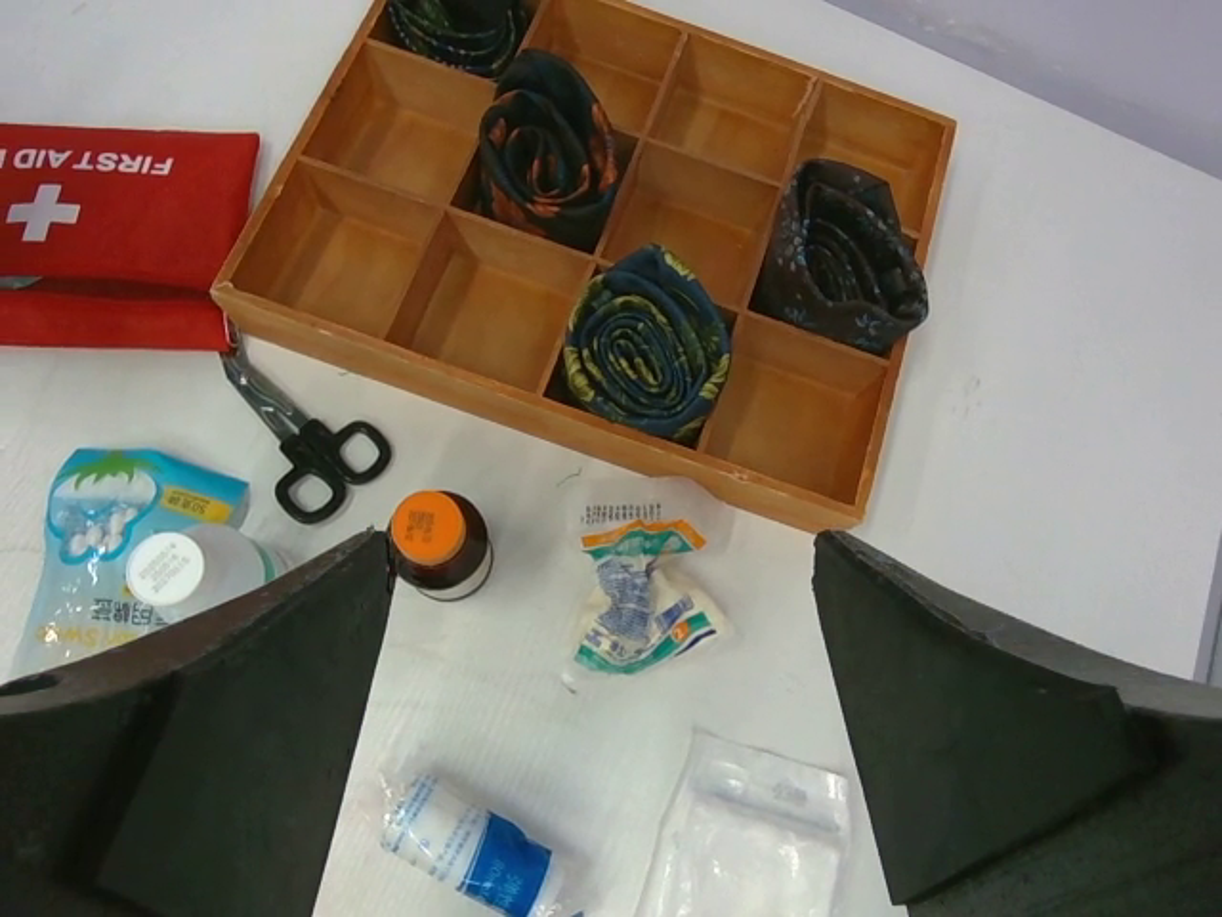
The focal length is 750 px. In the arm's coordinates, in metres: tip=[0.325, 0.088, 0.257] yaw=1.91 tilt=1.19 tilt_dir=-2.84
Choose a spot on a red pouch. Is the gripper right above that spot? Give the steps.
Red pouch: at (125, 220)
Spot straight below the gripper: (555, 633)
Offset right in the image ≈ -0.235 m
Offset up in the image ≈ 0.208 m
Image right, in the arm's axes = (cos(yaw), sin(yaw)) = (cos(1.91), sin(1.91)) = (-0.333, 0.943)
Image up, in the arm's axes = (-sin(yaw), cos(yaw)) = (-0.943, -0.333)
Move = offset right · image right + offset up · image up = -0.235 · (-0.333, 0.943) + 0.208 · (-0.943, -0.333) = (-0.118, -0.291) m
Target = tip + move = (0.325, 0.088) + (-0.118, -0.291) = (0.207, -0.203) m
Length of the move = √((-0.118)² + (-0.291)²) = 0.314 m
Lined up (within 0.02 m)? 0.314 ≥ 0.02, so no
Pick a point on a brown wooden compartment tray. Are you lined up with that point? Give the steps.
Brown wooden compartment tray: at (363, 266)
Spot straight below the gripper: (555, 633)
Offset right in the image ≈ -0.114 m
Offset up in the image ≈ 0.202 m
Image right, in the arm's axes = (cos(yaw), sin(yaw)) = (cos(1.91), sin(1.91)) = (-0.333, 0.943)
Image up, in the arm's axes = (-sin(yaw), cos(yaw)) = (-0.943, -0.333)
Move = offset right · image right + offset up · image up = -0.114 · (-0.333, 0.943) + 0.202 · (-0.943, -0.333) = (-0.153, -0.175) m
Target = tip + move = (0.325, 0.088) + (-0.153, -0.175) = (0.172, -0.087) m
Length of the move = √((-0.153)² + (-0.175)²) = 0.232 m
Lined up (within 0.02 m)? 0.232 ≥ 0.02, so no
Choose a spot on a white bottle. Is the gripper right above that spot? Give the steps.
White bottle: at (188, 572)
Spot straight below the gripper: (555, 633)
Offset right in the image ≈ -0.144 m
Offset up in the image ≈ 0.014 m
Image right, in the arm's axes = (cos(yaw), sin(yaw)) = (cos(1.91), sin(1.91)) = (-0.333, 0.943)
Image up, in the arm's axes = (-sin(yaw), cos(yaw)) = (-0.943, -0.333)
Move = offset right · image right + offset up · image up = -0.144 · (-0.333, 0.943) + 0.014 · (-0.943, -0.333) = (0.035, -0.140) m
Target = tip + move = (0.325, 0.088) + (0.035, -0.140) = (0.360, -0.052) m
Length of the move = √(0.035² + (-0.140)²) = 0.144 m
Lined up (within 0.02 m)? 0.144 ≥ 0.02, so no
